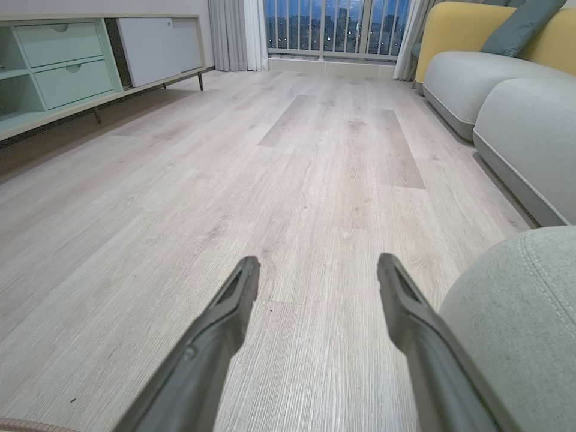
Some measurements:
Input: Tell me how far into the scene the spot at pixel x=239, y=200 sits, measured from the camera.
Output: Around 104.0 cm
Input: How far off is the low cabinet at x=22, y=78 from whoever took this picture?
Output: Around 119.0 cm
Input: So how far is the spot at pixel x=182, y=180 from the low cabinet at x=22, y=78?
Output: Around 72.5 cm
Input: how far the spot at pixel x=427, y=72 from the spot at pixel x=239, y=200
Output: Around 209.0 cm
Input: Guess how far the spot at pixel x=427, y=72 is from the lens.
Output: Around 228.7 cm
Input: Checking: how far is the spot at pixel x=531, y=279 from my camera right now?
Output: Around 24.1 cm
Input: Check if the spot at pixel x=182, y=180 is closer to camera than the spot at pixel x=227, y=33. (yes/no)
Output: Yes
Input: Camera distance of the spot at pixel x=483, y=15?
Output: Around 212.0 cm
